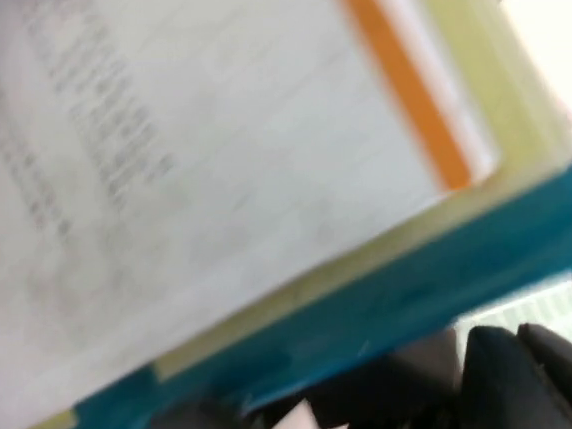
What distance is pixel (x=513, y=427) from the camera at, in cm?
Estimated at 8.1cm.

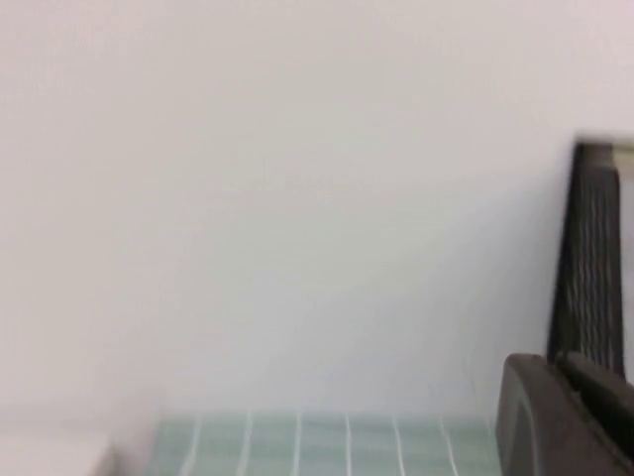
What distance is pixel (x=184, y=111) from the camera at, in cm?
Estimated at 54.2cm.

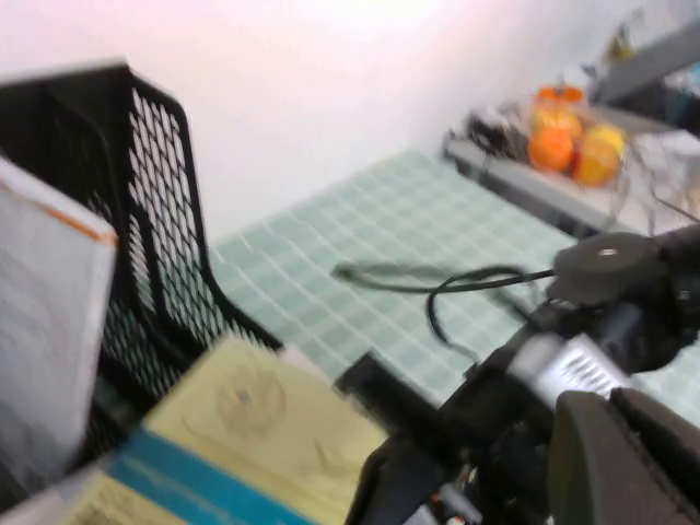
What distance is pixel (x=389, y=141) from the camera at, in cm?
Estimated at 104.0cm.

